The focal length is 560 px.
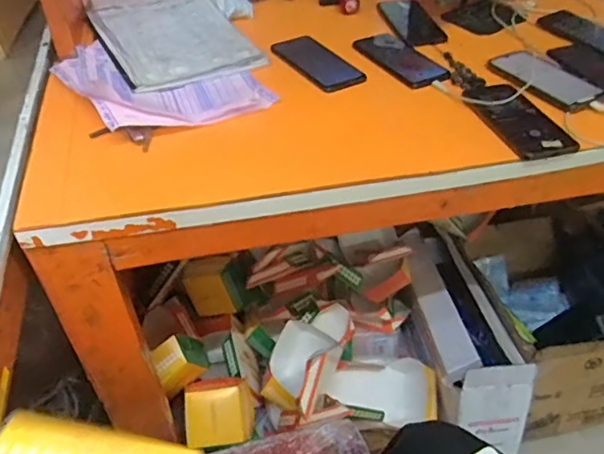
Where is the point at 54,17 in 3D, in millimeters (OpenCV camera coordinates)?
(-355, -303, 822)

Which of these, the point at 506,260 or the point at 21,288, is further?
the point at 506,260

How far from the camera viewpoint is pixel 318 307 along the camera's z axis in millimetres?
1068

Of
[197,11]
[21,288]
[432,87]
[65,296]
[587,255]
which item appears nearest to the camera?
[21,288]

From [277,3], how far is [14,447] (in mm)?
945

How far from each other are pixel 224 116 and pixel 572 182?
456 millimetres

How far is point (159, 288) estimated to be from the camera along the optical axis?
3.536 feet

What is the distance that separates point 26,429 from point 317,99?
2.039ft

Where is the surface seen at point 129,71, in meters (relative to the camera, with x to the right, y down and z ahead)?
(-0.248, -0.225, 0.819)

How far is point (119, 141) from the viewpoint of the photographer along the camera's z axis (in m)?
0.698

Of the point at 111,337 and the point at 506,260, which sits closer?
the point at 111,337

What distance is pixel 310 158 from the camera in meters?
0.740

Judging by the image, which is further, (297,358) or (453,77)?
(297,358)

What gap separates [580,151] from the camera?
0.678 meters

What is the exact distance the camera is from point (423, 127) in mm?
747

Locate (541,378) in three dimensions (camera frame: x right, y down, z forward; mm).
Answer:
(440, 277, 997)

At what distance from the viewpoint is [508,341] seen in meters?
0.994

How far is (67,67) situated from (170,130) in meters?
0.235

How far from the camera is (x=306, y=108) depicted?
2.555ft

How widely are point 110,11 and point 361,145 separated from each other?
525 millimetres

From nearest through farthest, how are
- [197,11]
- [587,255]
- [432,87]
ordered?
[432,87], [197,11], [587,255]

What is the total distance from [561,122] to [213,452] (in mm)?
736

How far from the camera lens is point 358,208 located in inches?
26.33
